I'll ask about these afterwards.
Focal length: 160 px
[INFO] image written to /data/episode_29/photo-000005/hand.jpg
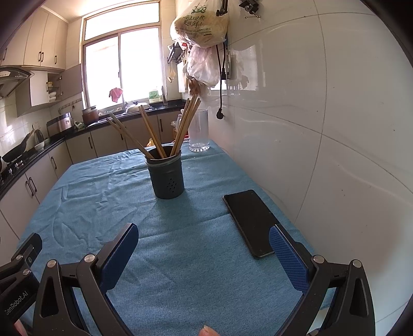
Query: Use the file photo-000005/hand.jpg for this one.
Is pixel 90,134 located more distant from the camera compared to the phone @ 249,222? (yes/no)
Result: yes
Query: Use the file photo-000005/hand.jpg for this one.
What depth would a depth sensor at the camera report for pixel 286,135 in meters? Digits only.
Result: 0.392
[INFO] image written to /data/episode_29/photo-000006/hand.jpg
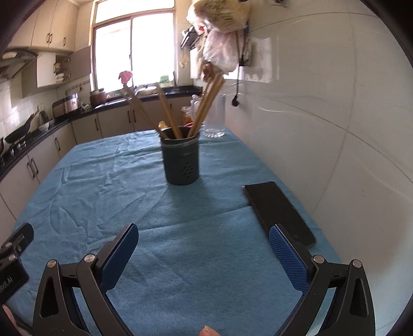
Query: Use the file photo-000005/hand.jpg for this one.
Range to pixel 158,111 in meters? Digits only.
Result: 1.415
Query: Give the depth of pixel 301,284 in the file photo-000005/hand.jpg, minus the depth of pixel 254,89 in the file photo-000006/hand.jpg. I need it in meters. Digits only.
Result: -0.495
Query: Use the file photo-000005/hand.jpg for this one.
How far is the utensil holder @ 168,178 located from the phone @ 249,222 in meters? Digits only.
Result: 0.185
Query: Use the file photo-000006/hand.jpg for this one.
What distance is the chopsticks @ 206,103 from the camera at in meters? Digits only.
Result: 0.273
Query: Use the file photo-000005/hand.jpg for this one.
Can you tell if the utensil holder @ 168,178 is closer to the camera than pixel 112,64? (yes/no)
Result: yes
